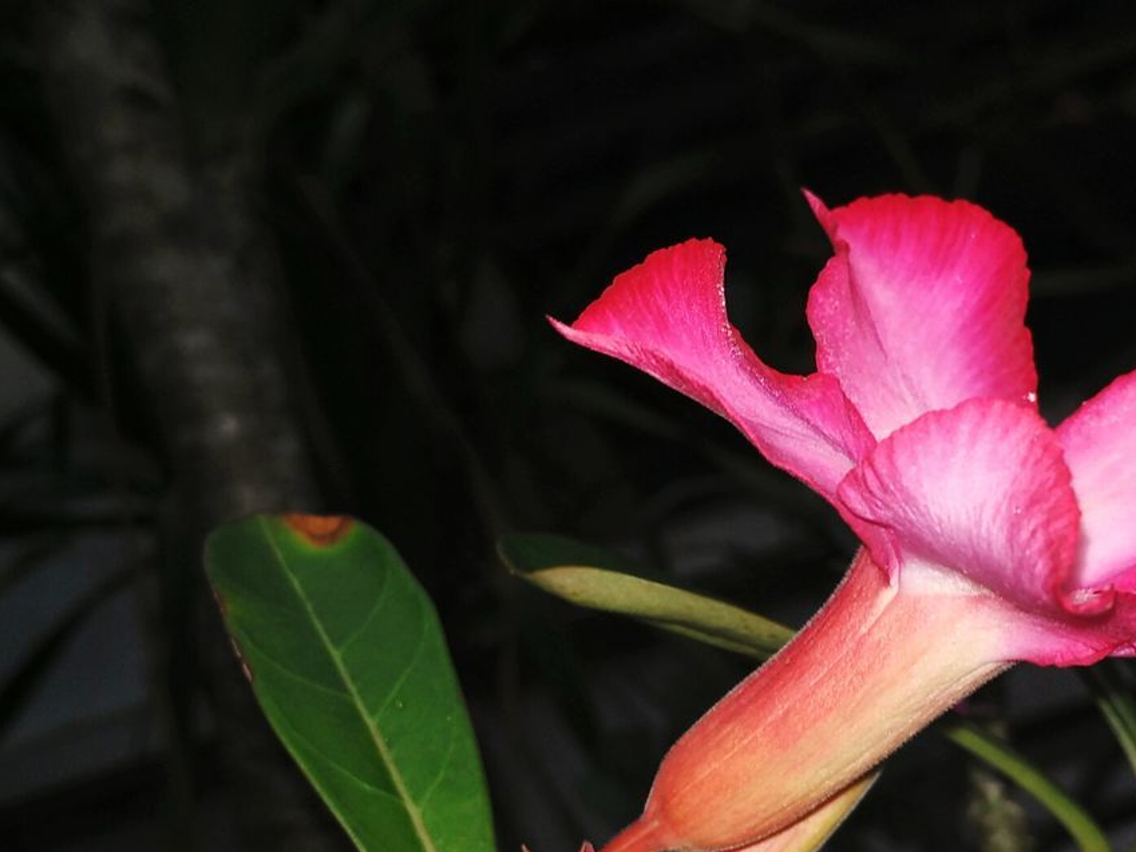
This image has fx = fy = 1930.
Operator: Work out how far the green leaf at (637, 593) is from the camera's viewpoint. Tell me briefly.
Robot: 0.130 meters.
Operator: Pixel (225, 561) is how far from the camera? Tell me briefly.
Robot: Approximately 0.141 meters.
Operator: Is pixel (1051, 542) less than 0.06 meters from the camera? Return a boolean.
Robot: false
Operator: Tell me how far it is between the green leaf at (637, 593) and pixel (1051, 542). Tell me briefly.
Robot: Close to 0.037 meters.
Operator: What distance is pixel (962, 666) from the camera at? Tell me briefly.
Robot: Maybe 0.115 meters.
